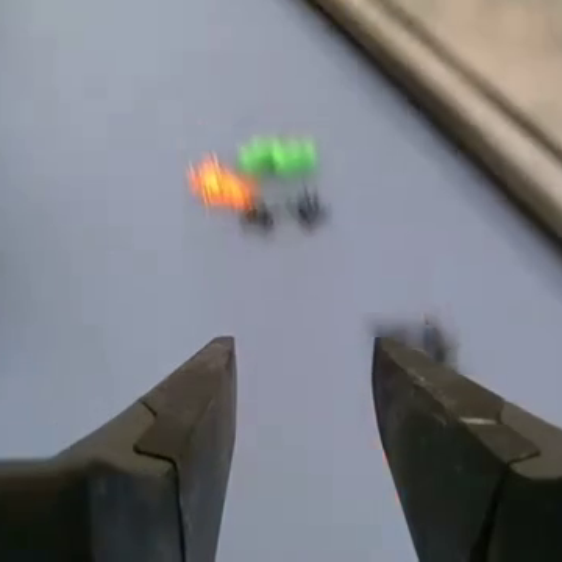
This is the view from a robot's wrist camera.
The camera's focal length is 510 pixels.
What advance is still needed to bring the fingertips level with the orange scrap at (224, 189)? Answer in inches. Roughly 10.1 in.
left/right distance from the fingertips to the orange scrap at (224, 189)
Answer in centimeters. Looks like 3.3 cm left.
